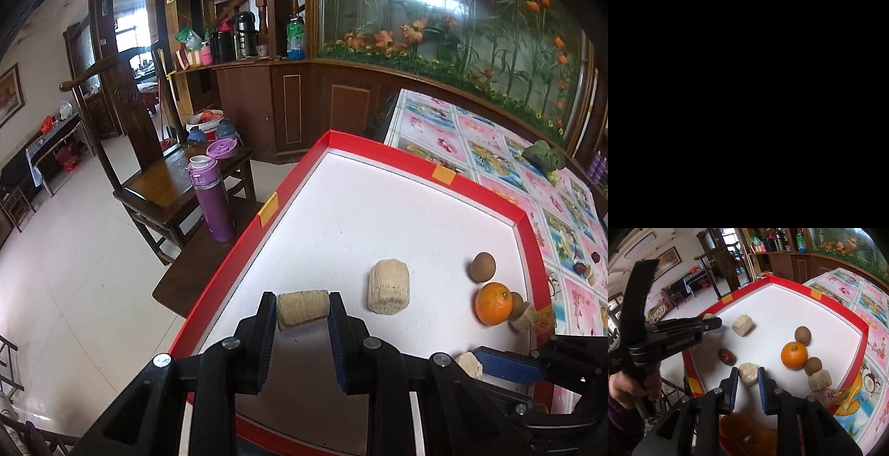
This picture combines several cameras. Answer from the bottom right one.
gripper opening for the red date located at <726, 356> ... 0.02 metres
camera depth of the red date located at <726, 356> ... 0.14 metres
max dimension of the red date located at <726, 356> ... 0.03 metres
